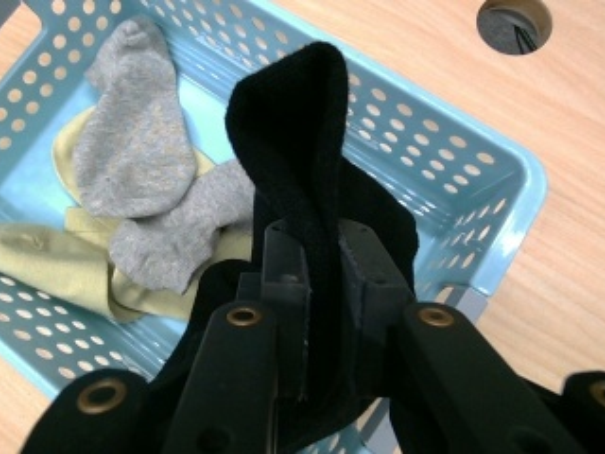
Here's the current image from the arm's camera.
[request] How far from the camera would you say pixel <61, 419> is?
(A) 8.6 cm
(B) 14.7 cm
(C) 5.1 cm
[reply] (C) 5.1 cm
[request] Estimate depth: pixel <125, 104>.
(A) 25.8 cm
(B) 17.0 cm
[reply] (A) 25.8 cm
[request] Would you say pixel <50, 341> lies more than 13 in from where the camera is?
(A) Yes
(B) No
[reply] (B) No
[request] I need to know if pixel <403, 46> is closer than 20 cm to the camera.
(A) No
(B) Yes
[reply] (A) No
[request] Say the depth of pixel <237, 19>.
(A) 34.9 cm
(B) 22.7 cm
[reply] (B) 22.7 cm
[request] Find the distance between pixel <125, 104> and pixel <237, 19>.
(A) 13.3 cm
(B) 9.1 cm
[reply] (B) 9.1 cm
